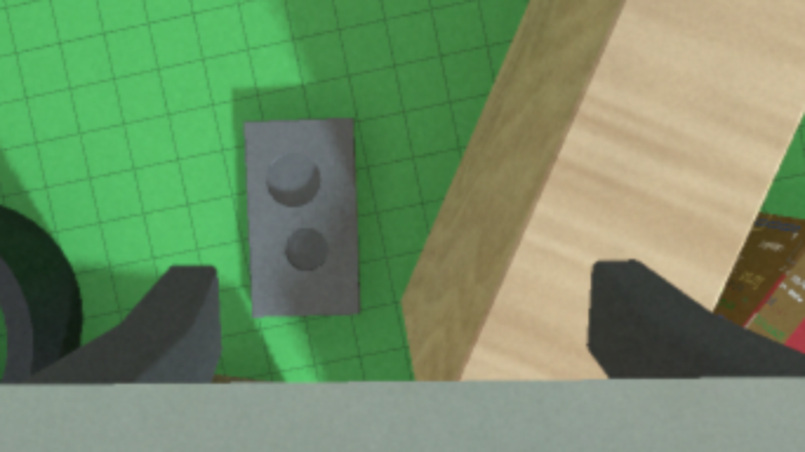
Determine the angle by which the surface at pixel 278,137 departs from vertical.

around 90°

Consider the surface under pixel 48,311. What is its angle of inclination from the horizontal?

around 90°

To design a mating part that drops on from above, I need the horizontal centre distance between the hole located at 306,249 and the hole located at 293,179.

around 3 cm

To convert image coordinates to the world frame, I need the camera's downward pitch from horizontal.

around 84°

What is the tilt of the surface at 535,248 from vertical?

around 90°

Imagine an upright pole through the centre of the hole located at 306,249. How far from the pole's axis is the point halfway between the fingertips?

around 3 cm

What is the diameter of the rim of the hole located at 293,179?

around 2 cm

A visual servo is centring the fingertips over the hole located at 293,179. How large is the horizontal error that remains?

around 4 cm

